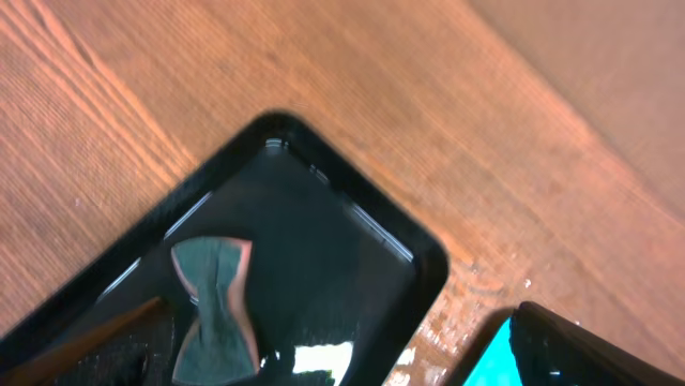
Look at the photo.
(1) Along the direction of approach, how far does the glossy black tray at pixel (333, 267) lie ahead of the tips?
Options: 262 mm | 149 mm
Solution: 149 mm
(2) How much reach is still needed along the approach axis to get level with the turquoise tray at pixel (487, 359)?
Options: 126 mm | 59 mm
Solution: 126 mm
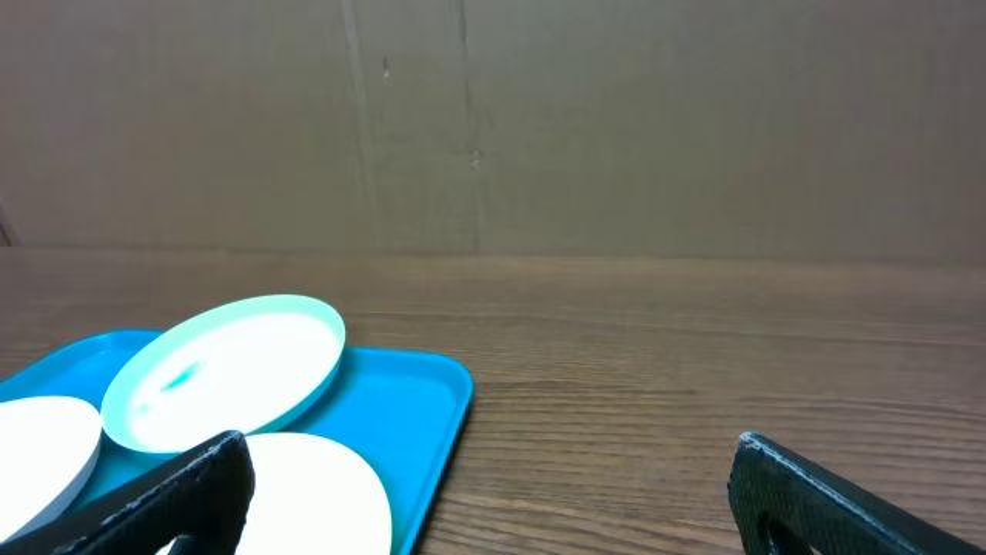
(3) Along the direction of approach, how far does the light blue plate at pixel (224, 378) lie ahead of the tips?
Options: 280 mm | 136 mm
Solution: 280 mm
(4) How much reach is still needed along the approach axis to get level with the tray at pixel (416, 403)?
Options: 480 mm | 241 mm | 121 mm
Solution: 241 mm
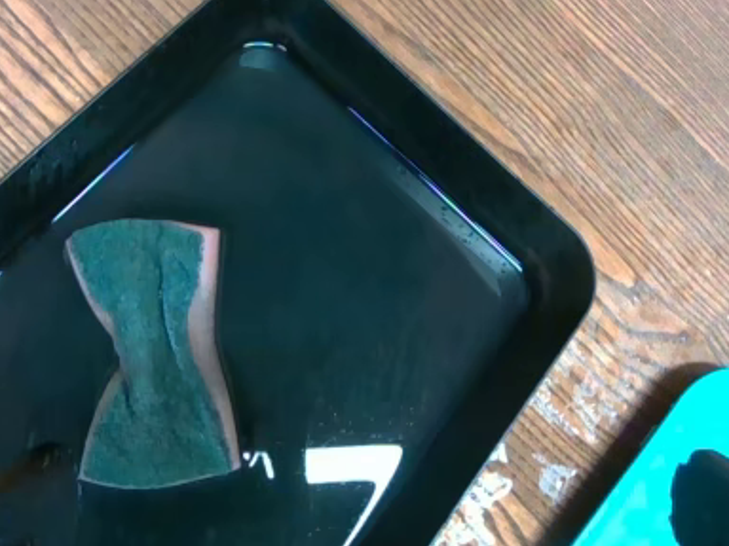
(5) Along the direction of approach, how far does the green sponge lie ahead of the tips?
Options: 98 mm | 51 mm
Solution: 98 mm
